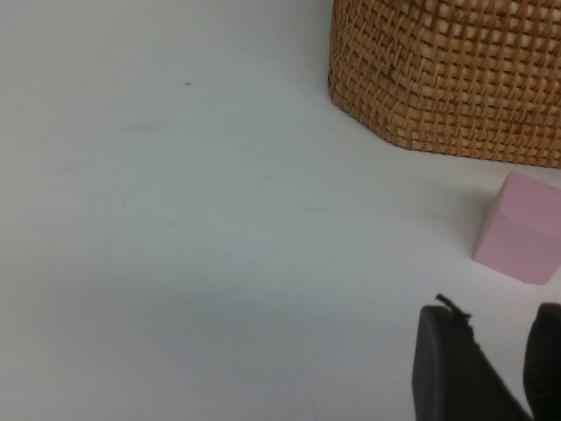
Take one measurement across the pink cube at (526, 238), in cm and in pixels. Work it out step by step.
Actual span ≈ 4.6 cm
Opposite edges: (512, 276), (547, 185)
Apparent span = √((547 - 512)² + (276 - 185)²) = 97 px
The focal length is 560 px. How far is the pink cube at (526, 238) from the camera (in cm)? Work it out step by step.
Depth = focal length × actual span / apparent span = 560 × 4.6 / 97 = 26.6 cm
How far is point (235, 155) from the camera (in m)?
0.301
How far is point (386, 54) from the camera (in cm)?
29.5
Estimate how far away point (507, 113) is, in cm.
30.5
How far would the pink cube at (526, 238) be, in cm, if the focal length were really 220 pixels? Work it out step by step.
Depth = focal length × actual span / apparent span = 220 × 4.6 / 97 = 10.4 cm
